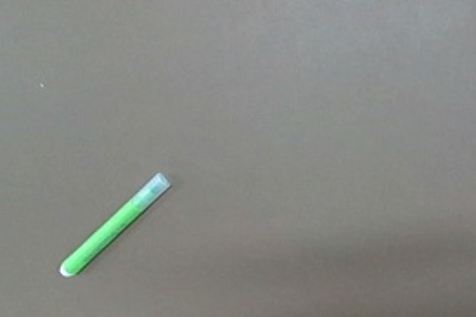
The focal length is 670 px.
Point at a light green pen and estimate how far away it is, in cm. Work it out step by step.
Position in the image: (135, 207)
Edge pixels: (62, 275), (166, 178)
Apparent size = √((166 - 62)² + (275 - 178)²) = 142 px
Physical size ≈ 13.5 cm
Depth = focal length · physical size / apparent size = 670 · 13.5 / 142 = 63.7 cm
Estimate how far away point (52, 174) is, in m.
0.62
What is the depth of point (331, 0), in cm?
57.6
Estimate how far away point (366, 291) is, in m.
0.60
